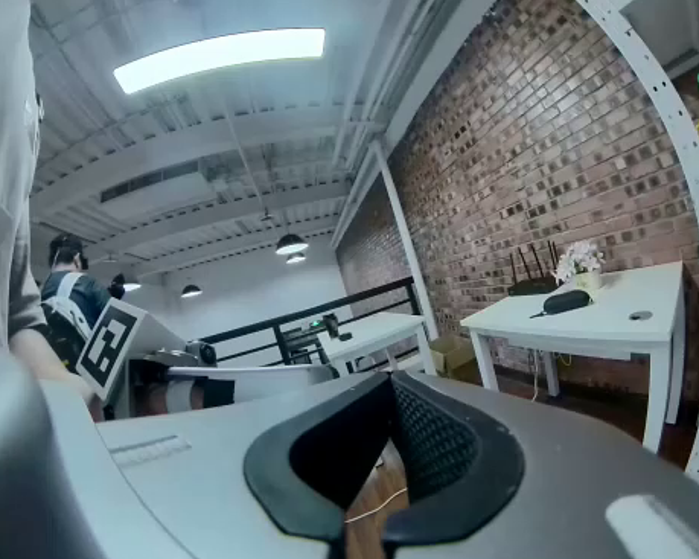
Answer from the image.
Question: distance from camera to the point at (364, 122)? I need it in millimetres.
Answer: The camera is 1955 millimetres from the point at (364, 122).

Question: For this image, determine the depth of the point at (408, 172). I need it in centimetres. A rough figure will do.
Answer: Roughly 207 centimetres from the viewpoint.

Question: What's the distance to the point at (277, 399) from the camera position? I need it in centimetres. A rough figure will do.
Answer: It's roughly 9 centimetres from the lens.

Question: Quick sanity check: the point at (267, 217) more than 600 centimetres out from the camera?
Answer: no

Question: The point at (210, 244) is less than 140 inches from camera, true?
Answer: no

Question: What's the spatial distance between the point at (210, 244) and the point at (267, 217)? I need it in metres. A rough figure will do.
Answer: Roughly 2.08 metres in a straight line.

